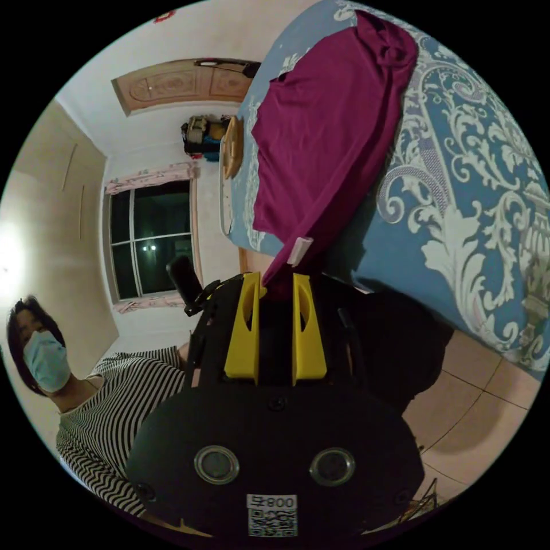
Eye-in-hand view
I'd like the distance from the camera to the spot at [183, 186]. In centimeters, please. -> 376.5
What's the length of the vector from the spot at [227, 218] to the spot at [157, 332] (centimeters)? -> 435.4
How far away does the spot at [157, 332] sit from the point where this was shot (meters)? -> 3.936
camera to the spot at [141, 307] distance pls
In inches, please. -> 145.2
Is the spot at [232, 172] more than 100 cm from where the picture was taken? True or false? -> True
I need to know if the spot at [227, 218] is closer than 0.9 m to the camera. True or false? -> False
